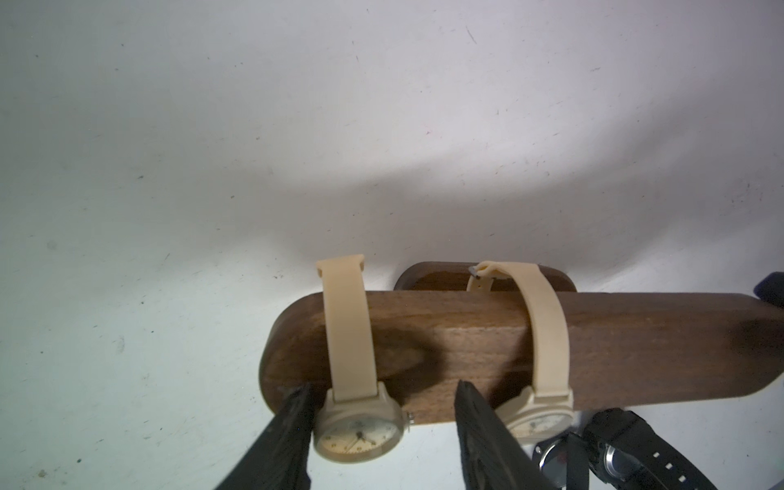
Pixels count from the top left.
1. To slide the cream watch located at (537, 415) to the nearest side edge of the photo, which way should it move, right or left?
Right.
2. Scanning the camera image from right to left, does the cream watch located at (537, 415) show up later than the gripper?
No.
